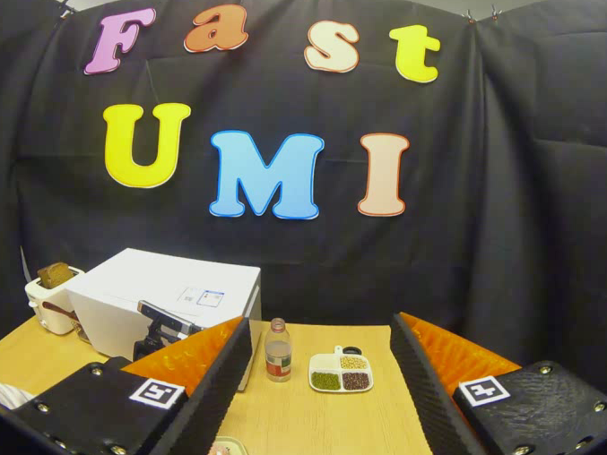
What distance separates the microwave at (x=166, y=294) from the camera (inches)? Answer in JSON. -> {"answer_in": 21.3}
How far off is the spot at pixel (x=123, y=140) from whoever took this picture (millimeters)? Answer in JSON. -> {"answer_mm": 760}
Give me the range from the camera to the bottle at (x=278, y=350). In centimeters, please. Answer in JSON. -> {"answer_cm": 56.1}
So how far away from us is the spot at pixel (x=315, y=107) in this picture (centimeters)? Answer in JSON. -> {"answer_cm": 79.9}
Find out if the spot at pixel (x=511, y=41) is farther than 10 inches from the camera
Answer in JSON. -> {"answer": true}
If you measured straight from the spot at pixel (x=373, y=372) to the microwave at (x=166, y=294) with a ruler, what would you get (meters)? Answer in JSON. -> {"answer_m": 0.533}
